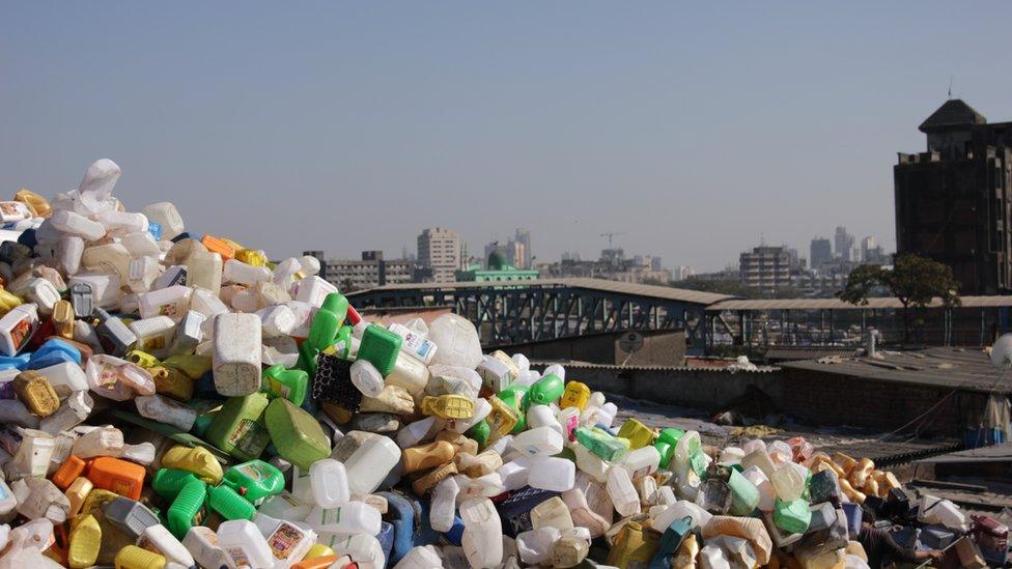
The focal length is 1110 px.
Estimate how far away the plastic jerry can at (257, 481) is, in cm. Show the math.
Endpoints: (222, 481), (285, 481)
True size ~ 31.0 cm
Apparent size = 285 - 222 = 63 px
Depth = focal length * true size / apparent size = 1110 * 31.0 / 63 = 546.2 cm
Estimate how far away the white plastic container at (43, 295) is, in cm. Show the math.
Endpoints: (31, 282), (54, 309)
True size ~ 19.9 cm
Apparent size = sqrt((54 - 31)**2 + (309 - 282)**2) = 35 px
Depth = focal length * true size / apparent size = 1110 * 19.9 / 35 = 631.1 cm
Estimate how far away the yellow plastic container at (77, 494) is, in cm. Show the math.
Endpoints: (89, 480), (68, 517)
True size ~ 20.3 cm
Apparent size = sqrt((89 - 68)**2 + (517 - 480)**2) = 43 px
Depth = focal length * true size / apparent size = 1110 * 20.3 / 43 = 524.0 cm
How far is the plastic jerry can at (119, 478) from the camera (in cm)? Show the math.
Endpoints: (86, 466), (144, 485)
True size ~ 28.9 cm
Apparent size = sqrt((144 - 86)**2 + (485 - 466)**2) = 61 px
Depth = focal length * true size / apparent size = 1110 * 28.9 / 61 = 525.9 cm
